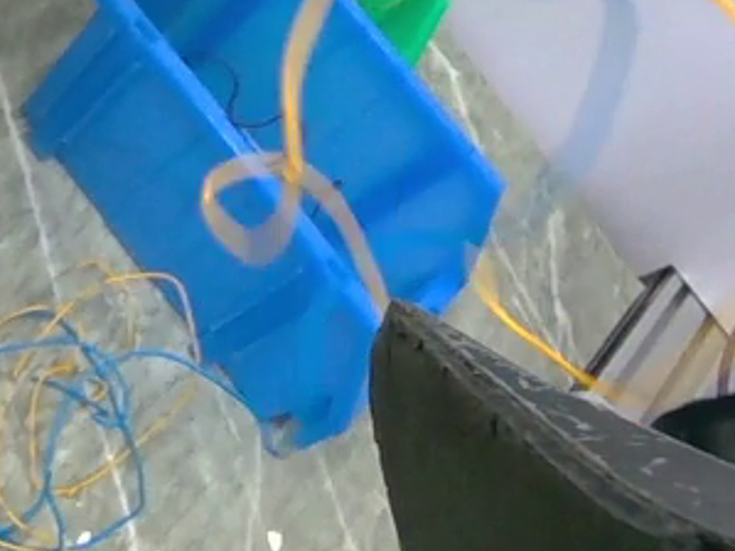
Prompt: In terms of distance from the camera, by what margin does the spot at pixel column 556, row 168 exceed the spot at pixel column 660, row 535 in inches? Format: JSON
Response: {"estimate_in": 31.1}

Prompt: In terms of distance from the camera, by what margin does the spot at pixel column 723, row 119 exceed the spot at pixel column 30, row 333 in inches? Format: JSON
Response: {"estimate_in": 13.6}

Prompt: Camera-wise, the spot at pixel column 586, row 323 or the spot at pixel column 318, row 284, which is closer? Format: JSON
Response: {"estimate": "spot at pixel column 318, row 284"}

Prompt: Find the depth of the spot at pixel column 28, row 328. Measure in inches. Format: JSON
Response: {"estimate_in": 19.2}

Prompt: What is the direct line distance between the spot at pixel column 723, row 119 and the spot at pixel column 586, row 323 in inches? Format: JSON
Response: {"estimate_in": 7.1}

